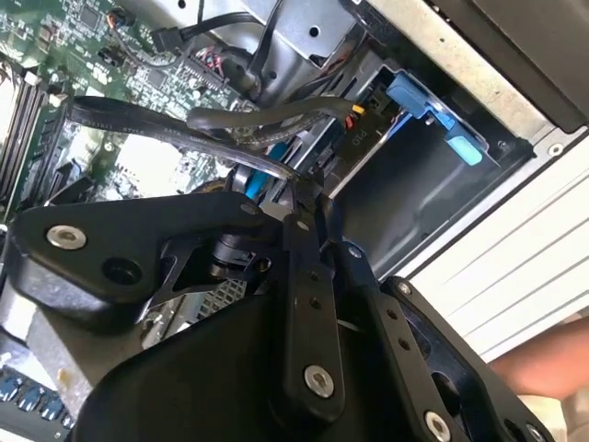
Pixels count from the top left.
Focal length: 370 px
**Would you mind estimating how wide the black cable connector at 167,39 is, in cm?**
The black cable connector at 167,39 measures 1.8 centimeters across.

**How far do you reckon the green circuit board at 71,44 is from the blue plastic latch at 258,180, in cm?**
The estimated distance from the blue plastic latch at 258,180 to the green circuit board at 71,44 is 19.9 centimeters.

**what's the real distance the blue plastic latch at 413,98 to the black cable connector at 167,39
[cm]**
The direct distance between the blue plastic latch at 413,98 and the black cable connector at 167,39 works out to 18.0 centimeters.

